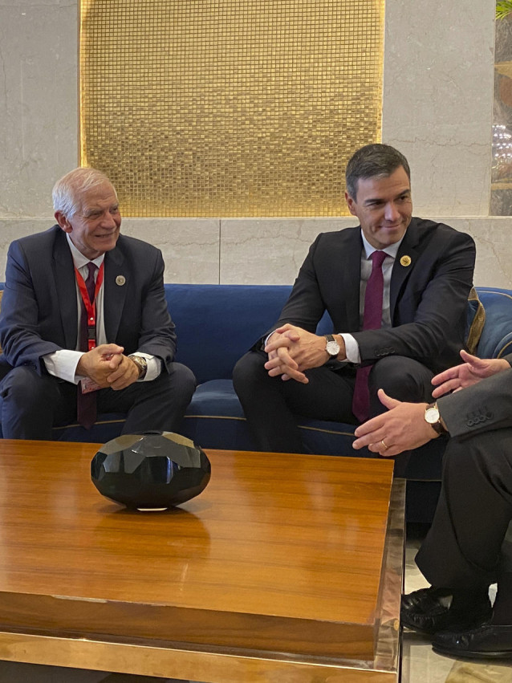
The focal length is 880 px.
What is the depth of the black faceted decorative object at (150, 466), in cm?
153.8
